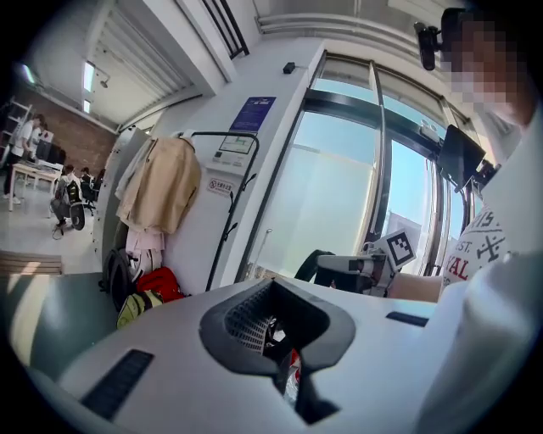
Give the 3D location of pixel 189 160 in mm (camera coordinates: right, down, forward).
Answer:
(-682, -466, 902)

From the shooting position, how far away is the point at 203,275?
93.1 cm

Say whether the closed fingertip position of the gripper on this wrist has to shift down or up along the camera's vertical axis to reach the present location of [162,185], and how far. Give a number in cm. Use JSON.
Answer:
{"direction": "up", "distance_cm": 28.3}

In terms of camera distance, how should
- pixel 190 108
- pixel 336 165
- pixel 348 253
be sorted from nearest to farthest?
1. pixel 348 253
2. pixel 336 165
3. pixel 190 108

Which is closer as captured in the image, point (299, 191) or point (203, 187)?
point (203, 187)

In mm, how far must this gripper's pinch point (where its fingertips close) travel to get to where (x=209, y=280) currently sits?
726

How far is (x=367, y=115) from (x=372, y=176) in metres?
0.788

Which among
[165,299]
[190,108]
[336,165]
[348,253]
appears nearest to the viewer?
[165,299]

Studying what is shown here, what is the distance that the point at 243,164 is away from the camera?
92.5 cm

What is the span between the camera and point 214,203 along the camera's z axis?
99.8cm

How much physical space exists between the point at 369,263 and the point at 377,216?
1005 millimetres

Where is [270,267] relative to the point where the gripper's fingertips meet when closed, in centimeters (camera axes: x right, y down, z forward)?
(-2.6, 42.9, 105.8)

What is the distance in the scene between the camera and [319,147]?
1.220 metres

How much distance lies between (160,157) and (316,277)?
3.605 ft

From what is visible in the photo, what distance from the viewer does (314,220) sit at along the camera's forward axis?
44.93 inches

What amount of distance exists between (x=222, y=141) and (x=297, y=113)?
895 millimetres

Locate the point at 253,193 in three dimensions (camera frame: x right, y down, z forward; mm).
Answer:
(-139, -171, 926)

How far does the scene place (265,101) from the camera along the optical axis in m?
0.982

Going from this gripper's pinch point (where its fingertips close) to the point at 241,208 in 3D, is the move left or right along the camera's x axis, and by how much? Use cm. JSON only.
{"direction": "left", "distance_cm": 22.8}

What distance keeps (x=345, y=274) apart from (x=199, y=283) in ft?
3.704

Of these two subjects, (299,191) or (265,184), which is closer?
(265,184)

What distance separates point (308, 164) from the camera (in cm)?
121.7

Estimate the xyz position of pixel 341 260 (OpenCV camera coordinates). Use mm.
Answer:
(129, 82, 214)

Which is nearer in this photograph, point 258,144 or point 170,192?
point 258,144

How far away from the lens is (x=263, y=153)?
91.3 centimetres

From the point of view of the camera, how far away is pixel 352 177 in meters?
1.114

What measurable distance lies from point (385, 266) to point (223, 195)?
1.041 m
